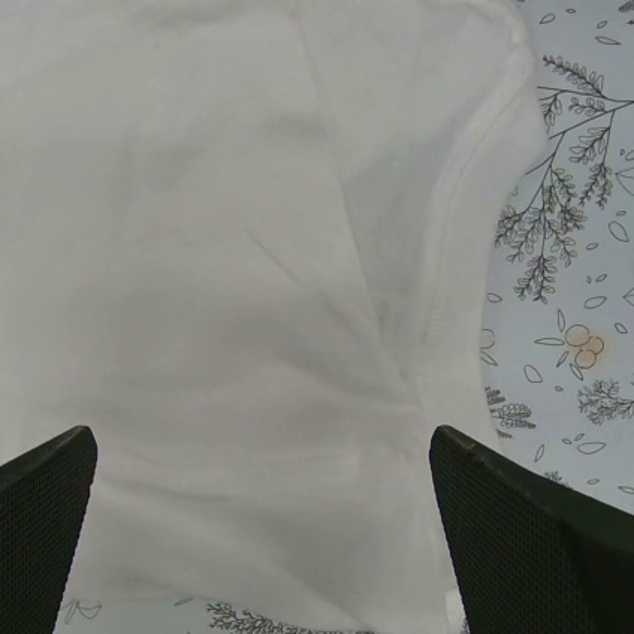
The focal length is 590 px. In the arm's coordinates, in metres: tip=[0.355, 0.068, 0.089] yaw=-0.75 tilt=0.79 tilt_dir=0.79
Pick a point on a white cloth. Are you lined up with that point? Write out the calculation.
White cloth: at (181, 228)
Where the gripper would land if lowered vertically: (259, 399)
Gap right in the image ~ -0.030 m
Gap up in the image ~ 0.064 m
Image right, in the arm's axes = (cos(yaw), sin(yaw)) = (cos(-0.75), sin(-0.75)) = (0.732, -0.682)
Image up, in the arm's axes = (-sin(yaw), cos(yaw)) = (0.682, 0.732)
Move = gap right * image right + gap up * image up = -0.030 * (0.732, -0.682) + 0.064 * (0.682, 0.732) = (0.022, 0.067) m
Target = tip + move = (0.355, 0.068) + (0.022, 0.067) = (0.377, 0.135) m
Distance to move = sqrt(0.022**2 + 0.067**2) = 0.071 m
Lined up (within 0.02 m)? 0.071 >= 0.02, so no
